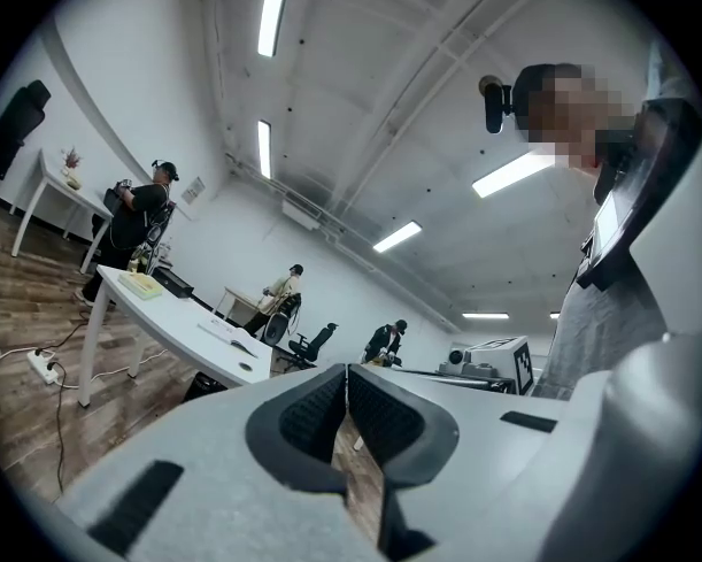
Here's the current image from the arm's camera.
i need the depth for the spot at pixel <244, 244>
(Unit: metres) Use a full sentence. From the lens, the spot at pixel <244, 244> is about 3.613 m away.
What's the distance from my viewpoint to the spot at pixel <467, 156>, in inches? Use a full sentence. From the viewpoint of this photo, the spot at pixel <467, 156> is 69.9 in away.
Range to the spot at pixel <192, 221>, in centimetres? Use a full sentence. The camera is separated from the spot at pixel <192, 221> by 315.5 cm.
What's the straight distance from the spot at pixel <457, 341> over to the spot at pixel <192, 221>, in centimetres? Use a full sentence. The direct distance between the spot at pixel <457, 341> and the spot at pixel <192, 221> works out to 821.5 cm.
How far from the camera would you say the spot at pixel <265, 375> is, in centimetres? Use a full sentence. In camera coordinates, the spot at pixel <265, 375> has a depth of 66.8 cm.
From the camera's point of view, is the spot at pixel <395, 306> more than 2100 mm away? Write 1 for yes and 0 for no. 1
